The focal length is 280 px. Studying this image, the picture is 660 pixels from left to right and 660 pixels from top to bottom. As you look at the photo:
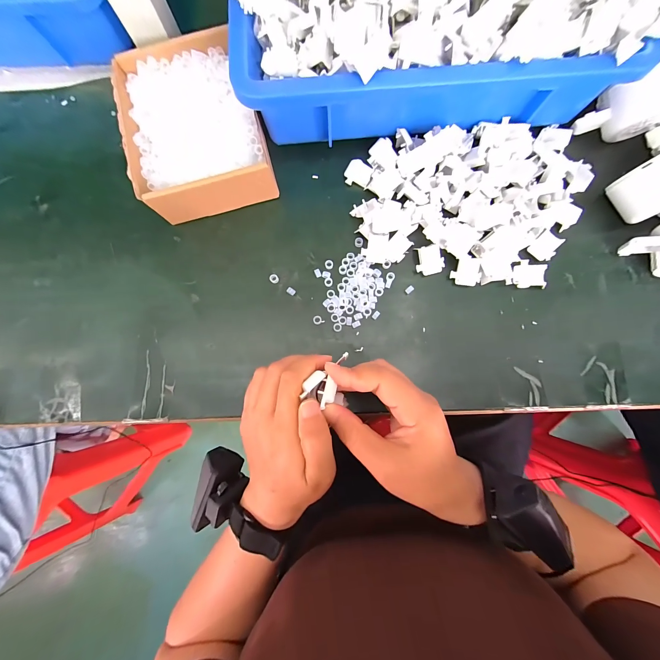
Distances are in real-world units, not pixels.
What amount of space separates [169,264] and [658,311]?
20.94 inches

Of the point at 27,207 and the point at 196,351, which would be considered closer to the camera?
the point at 196,351

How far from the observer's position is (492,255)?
0.943 ft

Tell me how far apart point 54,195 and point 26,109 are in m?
0.126

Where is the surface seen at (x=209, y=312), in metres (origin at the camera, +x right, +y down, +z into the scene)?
(-0.134, -0.020, 0.309)

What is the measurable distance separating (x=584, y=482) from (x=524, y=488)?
760 mm

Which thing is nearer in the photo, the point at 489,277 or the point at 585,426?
the point at 489,277

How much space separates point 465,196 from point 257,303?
251mm

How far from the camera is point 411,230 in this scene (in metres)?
0.306

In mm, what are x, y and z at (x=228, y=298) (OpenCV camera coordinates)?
(-113, -35, 309)

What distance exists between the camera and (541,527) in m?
0.187

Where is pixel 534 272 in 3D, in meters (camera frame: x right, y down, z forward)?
(0.213, -0.060, 0.291)

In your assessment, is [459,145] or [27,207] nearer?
[459,145]

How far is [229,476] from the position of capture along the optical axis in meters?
0.255

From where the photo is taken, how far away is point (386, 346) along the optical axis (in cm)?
29.6

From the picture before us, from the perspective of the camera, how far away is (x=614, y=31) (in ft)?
0.734

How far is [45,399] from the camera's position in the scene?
29.7 cm

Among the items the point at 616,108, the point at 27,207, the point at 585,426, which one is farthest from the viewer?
the point at 585,426

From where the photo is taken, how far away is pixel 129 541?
3.445ft

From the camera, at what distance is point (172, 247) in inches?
12.62

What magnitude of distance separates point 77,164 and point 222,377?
31.7 centimetres

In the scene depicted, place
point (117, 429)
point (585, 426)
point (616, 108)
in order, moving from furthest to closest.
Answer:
point (585, 426), point (117, 429), point (616, 108)

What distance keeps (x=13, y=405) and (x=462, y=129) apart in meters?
0.572
